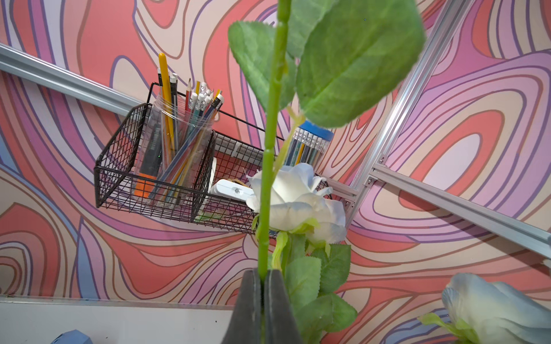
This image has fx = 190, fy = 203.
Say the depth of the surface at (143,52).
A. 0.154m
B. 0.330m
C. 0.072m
B
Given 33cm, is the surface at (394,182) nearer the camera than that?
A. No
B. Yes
A
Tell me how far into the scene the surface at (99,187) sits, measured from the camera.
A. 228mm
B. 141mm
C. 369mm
A
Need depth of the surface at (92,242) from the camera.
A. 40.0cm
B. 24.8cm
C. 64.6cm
A
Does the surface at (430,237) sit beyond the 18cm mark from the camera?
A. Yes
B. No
A
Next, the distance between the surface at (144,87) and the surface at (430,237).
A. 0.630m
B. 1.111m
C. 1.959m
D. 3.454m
A
